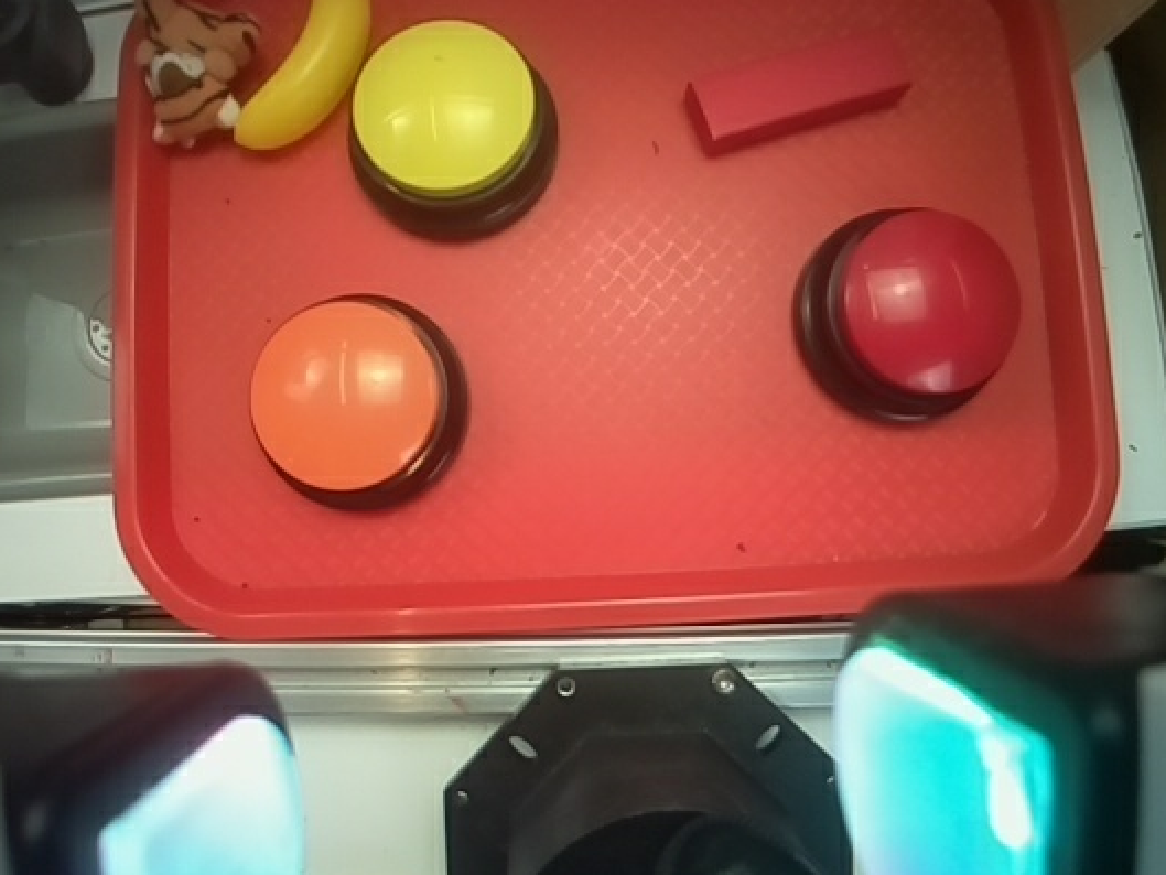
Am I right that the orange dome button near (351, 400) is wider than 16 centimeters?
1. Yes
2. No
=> 2.
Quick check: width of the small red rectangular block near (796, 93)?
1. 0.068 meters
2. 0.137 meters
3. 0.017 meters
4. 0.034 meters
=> 4.
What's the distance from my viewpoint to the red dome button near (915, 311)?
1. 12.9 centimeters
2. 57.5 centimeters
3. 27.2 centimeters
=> 3.
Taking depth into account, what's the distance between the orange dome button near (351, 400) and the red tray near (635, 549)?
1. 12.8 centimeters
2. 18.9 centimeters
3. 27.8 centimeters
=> 1.
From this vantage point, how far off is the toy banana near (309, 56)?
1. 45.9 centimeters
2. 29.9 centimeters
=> 2.
